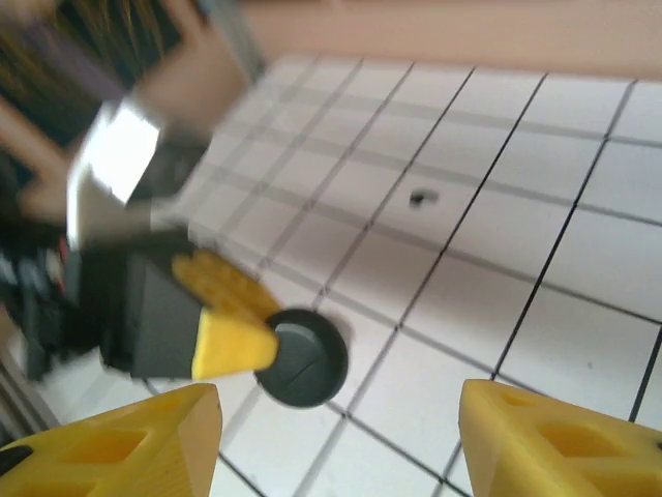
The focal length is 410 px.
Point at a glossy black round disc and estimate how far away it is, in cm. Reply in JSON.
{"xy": [306, 375], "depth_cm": 18.8}
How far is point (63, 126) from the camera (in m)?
0.639
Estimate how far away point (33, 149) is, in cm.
61.7
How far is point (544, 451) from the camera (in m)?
0.061
